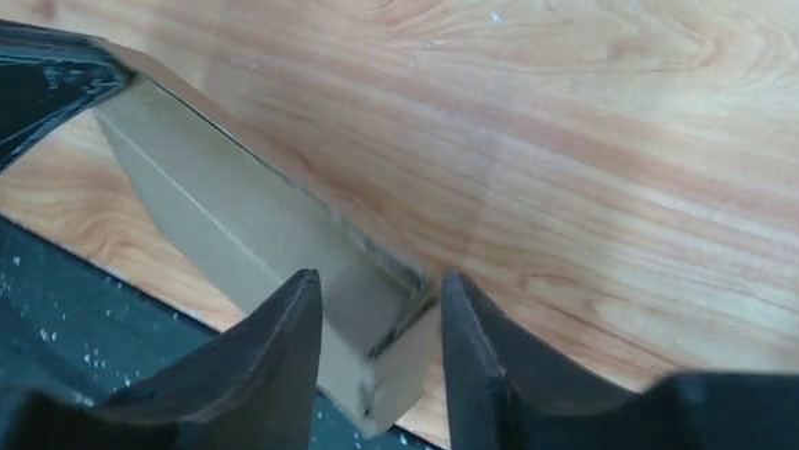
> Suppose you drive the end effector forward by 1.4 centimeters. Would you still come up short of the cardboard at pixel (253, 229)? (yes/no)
Yes.
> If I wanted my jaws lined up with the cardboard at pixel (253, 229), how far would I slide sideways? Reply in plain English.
Looks like 3.0 centimeters to the left.
